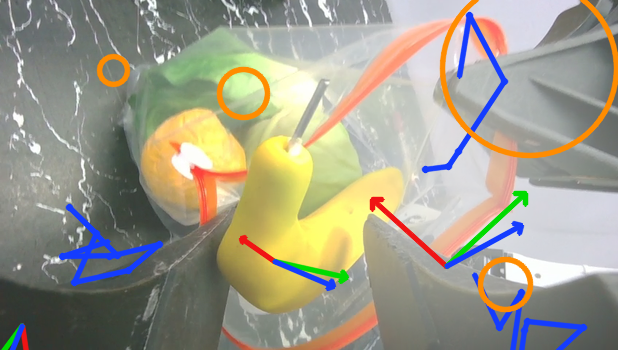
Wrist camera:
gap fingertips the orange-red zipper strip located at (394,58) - 0.080 m.
